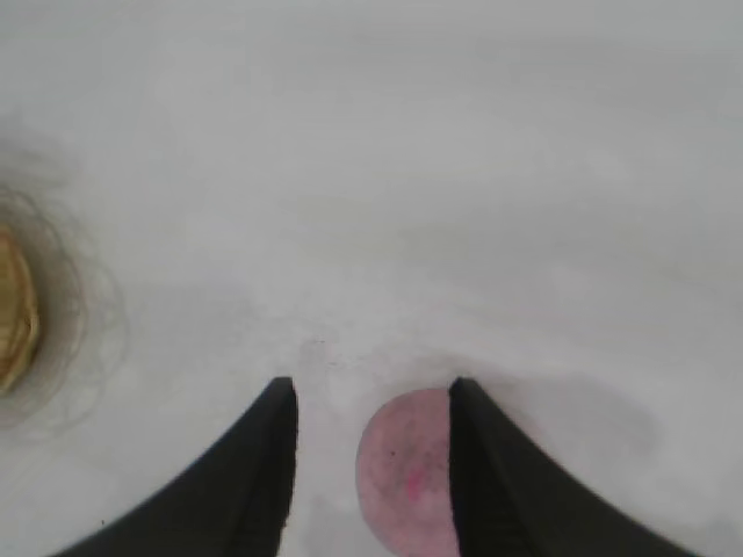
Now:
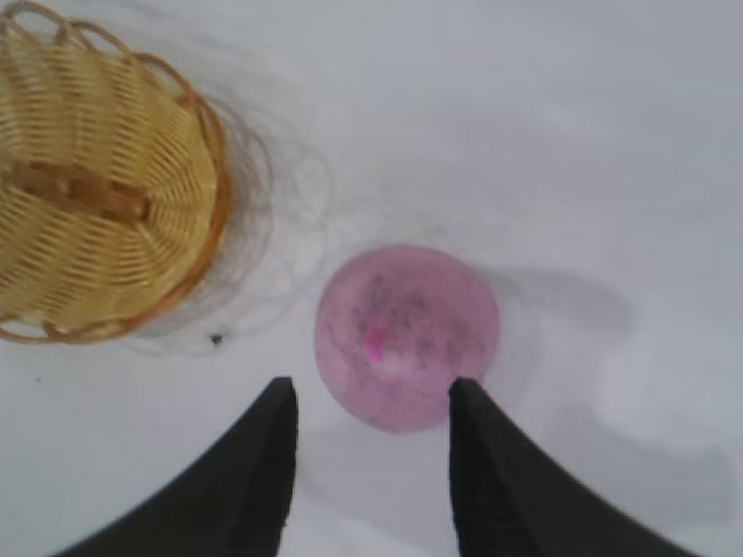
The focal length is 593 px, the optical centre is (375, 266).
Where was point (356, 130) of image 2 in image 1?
[387, 286]
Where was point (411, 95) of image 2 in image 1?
[433, 256]
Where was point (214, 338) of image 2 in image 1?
hidden
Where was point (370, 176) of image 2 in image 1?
[401, 326]
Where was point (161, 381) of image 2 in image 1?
hidden
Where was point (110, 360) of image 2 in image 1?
hidden
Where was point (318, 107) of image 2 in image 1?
[354, 267]
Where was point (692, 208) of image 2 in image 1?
[688, 351]
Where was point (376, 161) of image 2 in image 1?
[406, 313]
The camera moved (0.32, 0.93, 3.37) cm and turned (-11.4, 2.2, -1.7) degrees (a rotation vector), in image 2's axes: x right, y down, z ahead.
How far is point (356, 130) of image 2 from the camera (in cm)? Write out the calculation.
Same point in image 1: (387, 286)
Lens distortion: small
Without the rotation = (387, 286) rotated by (11.4, -2.2, 1.7) degrees = (365, 167)
Parallax in y = 167 - 130 = 37 px
Pixels from centre = 167 - 266 = -99 px
Depth = (focal length * move down - pixels from centre * move ahead) / parallax = (593 * 0.93 - (-99) * 3.37) / 37 = (551.49 - (-333.63)) / 37 = 885.12 / 37 = 23.9 cm
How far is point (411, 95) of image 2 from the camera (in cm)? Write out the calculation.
Same point in image 1: (433, 256)
Lens distortion: small
Without the rotation = (433, 256) rotated by (11.4, -2.2, 1.7) degrees = (413, 138)
Parallax in y = 138 - 95 = 43 px
Pixels from centre = 138 - 266 = -128 px
Depth = (focal length * move down - pixels from centre * move ahead) / parallax = (593 * 0.93 - (-128) * 3.37) / 43 = (551.49 - (-431.36)) / 43 = 982.85 / 43 = 22.9 cm
